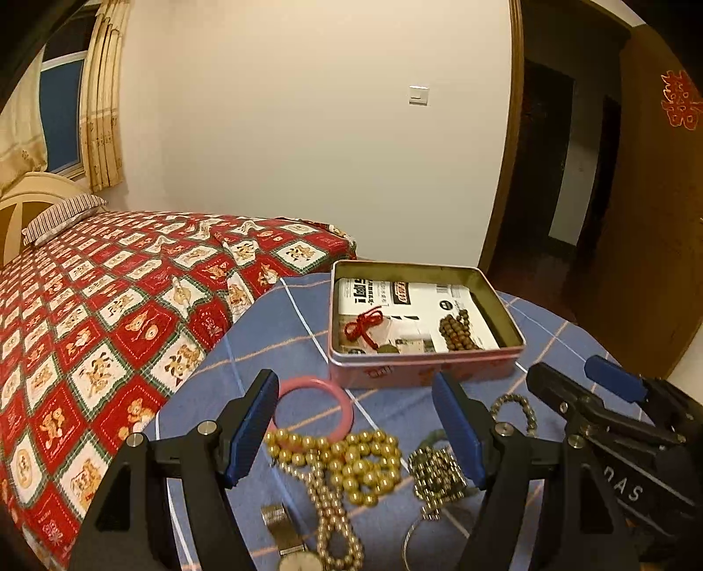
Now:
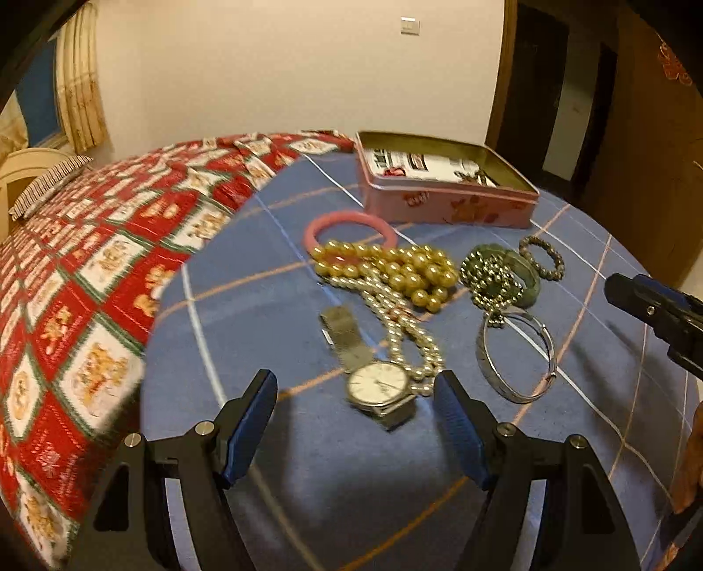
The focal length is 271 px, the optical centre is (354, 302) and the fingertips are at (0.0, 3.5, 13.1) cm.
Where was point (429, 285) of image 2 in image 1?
[367, 486]
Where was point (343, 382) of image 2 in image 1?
[277, 560]
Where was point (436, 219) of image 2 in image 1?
[403, 384]
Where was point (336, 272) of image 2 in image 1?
[285, 458]
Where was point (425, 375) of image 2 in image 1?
[344, 565]
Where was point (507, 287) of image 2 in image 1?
[447, 488]
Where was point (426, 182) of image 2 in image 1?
[390, 355]
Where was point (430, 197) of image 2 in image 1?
[394, 370]
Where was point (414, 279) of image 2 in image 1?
[350, 483]
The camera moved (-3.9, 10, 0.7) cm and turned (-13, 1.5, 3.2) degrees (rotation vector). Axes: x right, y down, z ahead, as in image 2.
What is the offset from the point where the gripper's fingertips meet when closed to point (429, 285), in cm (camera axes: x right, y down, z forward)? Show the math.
In image 1: (367, 486)
Lens distortion: too large to triangulate
Depth ≈ 18.1 cm
Right of the camera ≈ 5.2 cm
Down from the camera ≈ -1.2 cm
Offset = (right, down, depth) − fingertips = (5.2, -1.2, 18.1) − (0.0, 3.5, 13.1) = (5.2, -4.7, 5.0) cm
Between the fingers? no
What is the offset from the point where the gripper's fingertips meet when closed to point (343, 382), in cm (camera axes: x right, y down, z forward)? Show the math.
In image 1: (277, 560)
Lens distortion: too large to triangulate
Depth ≈ 13.8 cm
Right of the camera = (x − centre x) × depth / focal length = (343 − 354) × 13.8 / 271 = -0.6 cm
Down from the camera = (y − centre y) × depth / focal length = (382 − 302) × 13.8 / 271 = 4.1 cm
Offset = (right, down, depth) − fingertips = (-0.6, 4.1, 13.8) − (0.0, 3.5, 13.1) = (-0.6, 0.6, 0.7) cm
Between the fingers? maybe
